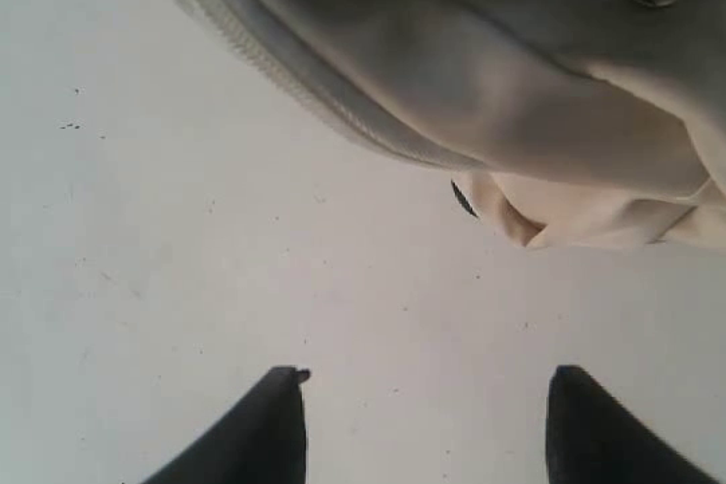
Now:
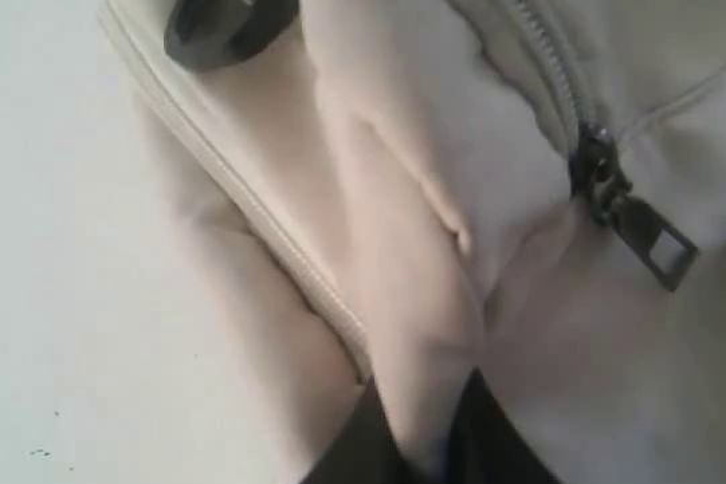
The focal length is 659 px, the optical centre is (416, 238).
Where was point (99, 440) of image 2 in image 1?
[121, 114]
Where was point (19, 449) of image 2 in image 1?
[48, 130]
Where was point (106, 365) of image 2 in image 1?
[111, 46]
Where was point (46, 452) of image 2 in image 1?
[74, 130]
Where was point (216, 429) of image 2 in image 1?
[229, 93]
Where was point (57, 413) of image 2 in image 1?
[75, 95]
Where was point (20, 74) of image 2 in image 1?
out of view
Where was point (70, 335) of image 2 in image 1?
[69, 21]
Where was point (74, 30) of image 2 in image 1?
out of view
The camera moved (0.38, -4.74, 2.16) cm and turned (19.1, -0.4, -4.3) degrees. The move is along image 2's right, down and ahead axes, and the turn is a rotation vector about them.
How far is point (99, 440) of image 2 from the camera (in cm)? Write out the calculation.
In image 1: (121, 114)
Lens distortion: small
Without the rotation = (121, 114) rotated by (-19.1, 0.4, 4.3) degrees = (132, 314)
Parallax in y = 314 − 440 = -126 px
Pixels from centre = 314 − 238 = 76 px
Depth = (focal length × move down − pixels from centre × move ahead) / parallax = (659 × (-4.74) − 76 × 2.16) / (-126) = (-3123.66 − 164.16) / (-126) = -3287.82 / (-126) = 26.1 cm
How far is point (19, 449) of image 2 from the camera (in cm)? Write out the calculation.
In image 1: (48, 130)
Lens distortion: small
Without the rotation = (48, 130) rotated by (-19.1, 0.4, 4.3) degrees = (57, 324)
Parallax in y = 324 − 449 = -125 px
Pixels from centre = 324 − 238 = 86 px
Depth = (focal length × move down − pixels from centre × move ahead) / parallax = (659 × (-4.74) − 86 × 2.16) / (-125) = (-3123.66 − 185.76) / (-125) = -3309.42 / (-125) = 26.5 cm
